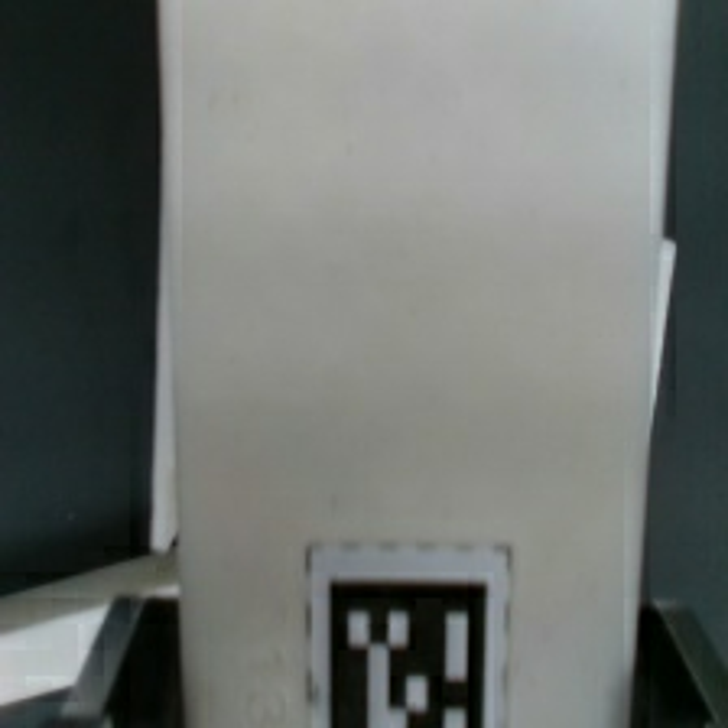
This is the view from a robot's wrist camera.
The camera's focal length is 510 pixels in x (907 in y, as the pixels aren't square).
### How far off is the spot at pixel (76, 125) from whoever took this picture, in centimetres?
25.2 centimetres

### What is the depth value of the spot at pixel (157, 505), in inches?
10.7 inches

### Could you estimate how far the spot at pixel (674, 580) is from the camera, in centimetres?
27.4 centimetres

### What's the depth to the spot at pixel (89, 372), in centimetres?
26.4 centimetres

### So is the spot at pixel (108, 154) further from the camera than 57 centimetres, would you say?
No

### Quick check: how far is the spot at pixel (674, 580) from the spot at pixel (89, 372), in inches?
12.3 inches

